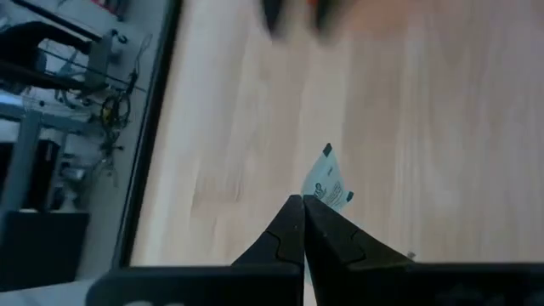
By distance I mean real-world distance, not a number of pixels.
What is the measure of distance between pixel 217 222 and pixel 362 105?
20.1 cm

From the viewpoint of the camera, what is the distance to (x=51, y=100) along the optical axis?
109.55 inches

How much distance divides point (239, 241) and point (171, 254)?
0.379 ft

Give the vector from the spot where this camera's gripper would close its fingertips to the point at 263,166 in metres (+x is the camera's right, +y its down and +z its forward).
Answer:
(-0.022, -0.007, 0.185)

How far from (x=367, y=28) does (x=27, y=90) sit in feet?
11.311

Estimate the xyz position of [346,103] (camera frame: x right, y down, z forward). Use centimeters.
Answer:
(6.6, -4.8, 25.4)

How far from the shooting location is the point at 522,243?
0.554 feet

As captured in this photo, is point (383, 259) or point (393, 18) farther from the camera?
point (393, 18)

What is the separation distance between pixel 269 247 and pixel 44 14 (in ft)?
10.395

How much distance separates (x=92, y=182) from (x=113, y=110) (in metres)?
0.652

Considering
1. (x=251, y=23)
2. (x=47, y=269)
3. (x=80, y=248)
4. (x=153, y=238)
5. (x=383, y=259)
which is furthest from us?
(x=80, y=248)

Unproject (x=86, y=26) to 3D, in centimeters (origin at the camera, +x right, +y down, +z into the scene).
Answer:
(-190.9, -130.5, 276.4)

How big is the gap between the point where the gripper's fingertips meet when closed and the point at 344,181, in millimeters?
141

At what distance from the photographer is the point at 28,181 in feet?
6.751

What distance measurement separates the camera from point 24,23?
2.185 metres

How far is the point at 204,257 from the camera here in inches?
12.47

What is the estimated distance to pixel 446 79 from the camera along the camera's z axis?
210 millimetres

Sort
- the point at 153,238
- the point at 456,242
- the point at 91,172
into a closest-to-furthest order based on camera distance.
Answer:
1. the point at 456,242
2. the point at 153,238
3. the point at 91,172

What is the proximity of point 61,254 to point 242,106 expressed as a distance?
2.505m

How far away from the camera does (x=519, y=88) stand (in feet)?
0.604

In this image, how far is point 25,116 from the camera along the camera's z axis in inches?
80.67

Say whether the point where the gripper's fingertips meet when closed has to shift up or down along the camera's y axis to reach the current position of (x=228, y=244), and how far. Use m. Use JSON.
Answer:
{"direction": "down", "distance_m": 0.078}

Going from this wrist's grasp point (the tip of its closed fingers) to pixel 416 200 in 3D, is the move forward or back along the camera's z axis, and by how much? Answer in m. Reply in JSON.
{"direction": "forward", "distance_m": 0.096}

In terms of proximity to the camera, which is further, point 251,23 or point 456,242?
point 251,23

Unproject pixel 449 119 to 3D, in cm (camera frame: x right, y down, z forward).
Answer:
(13.1, -2.7, 20.4)

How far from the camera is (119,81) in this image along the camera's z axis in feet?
8.014
